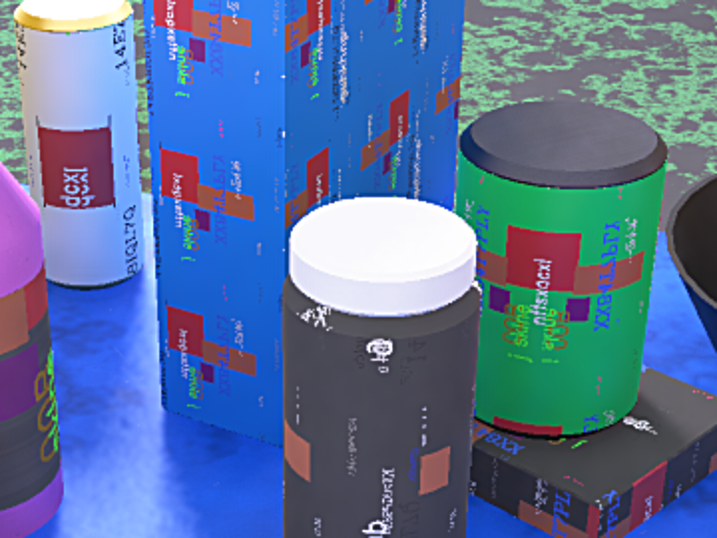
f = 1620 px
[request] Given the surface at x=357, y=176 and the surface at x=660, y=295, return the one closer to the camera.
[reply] The surface at x=357, y=176.
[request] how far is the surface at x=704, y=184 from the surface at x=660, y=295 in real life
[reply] 56 millimetres.
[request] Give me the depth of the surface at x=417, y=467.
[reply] 515 millimetres.
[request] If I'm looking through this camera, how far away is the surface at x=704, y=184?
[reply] 772 millimetres.
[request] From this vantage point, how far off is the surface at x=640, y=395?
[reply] 645 millimetres.
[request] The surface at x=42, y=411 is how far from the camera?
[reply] 580 millimetres.
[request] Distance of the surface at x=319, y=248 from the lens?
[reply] 499 millimetres.
